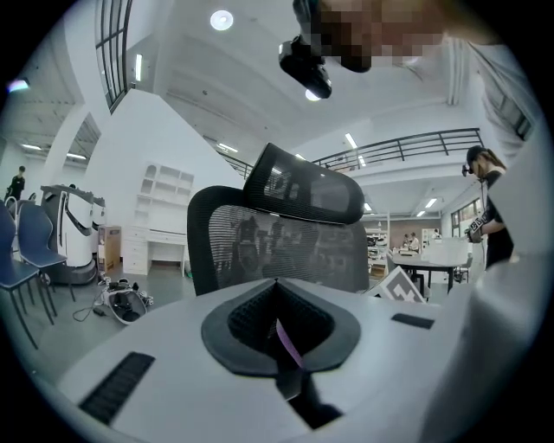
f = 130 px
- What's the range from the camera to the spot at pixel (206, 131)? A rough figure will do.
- 5.7 m
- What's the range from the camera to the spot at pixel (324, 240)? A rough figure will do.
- 0.3 m
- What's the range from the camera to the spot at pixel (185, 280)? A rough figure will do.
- 1.7 m
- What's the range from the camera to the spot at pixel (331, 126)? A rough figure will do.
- 4.4 m
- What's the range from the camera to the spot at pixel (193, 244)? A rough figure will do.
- 0.2 m
